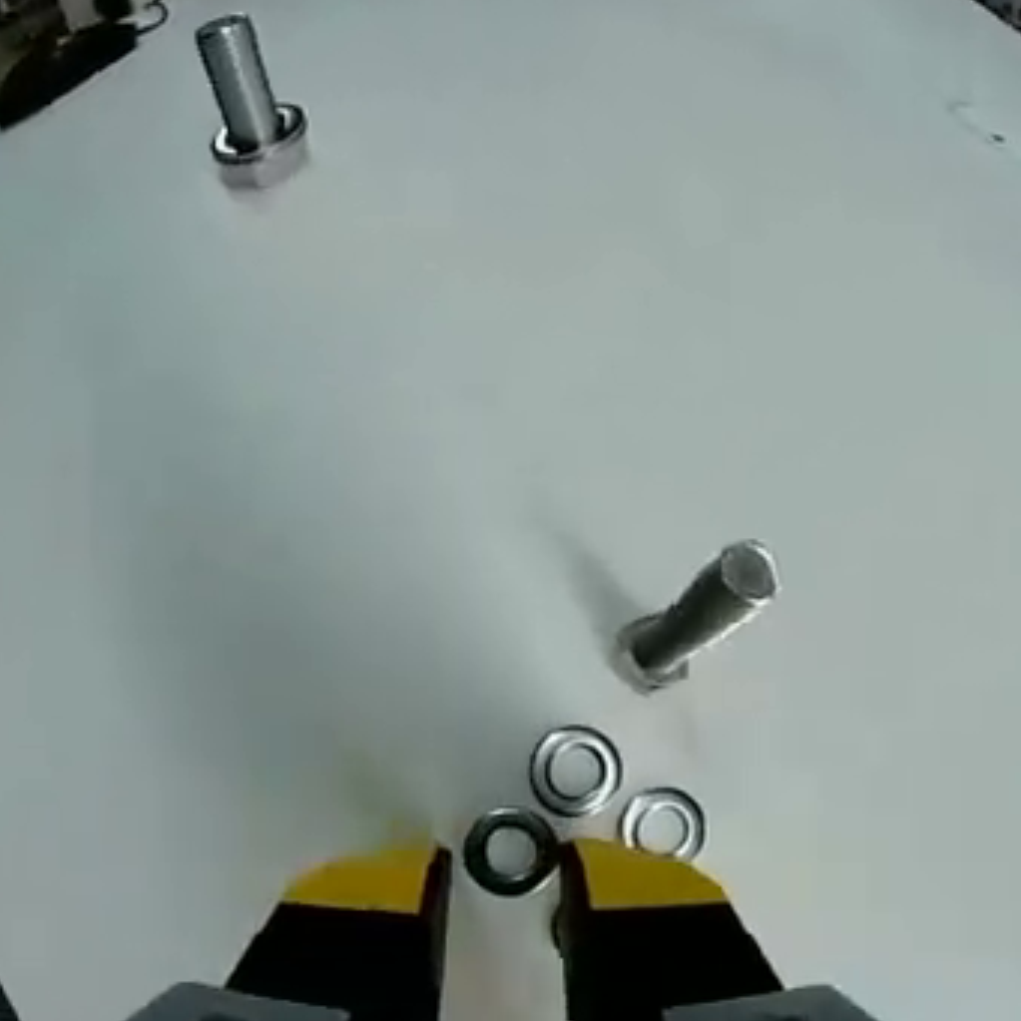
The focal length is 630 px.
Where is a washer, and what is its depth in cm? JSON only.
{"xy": [564, 741], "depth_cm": 13.0}
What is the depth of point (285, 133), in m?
0.179
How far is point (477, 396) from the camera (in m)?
0.156
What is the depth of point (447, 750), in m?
0.130
